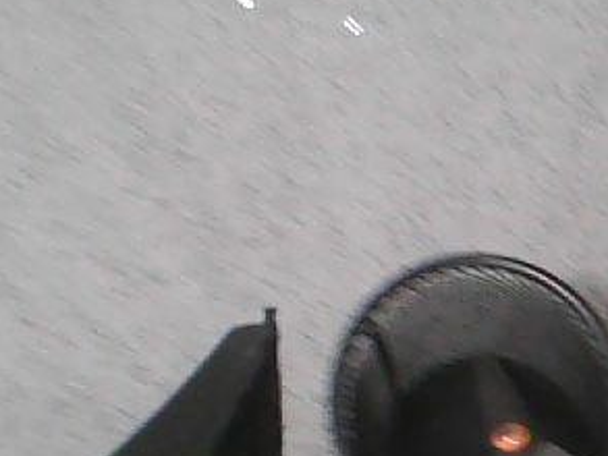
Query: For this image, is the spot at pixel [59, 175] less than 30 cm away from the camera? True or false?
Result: False.
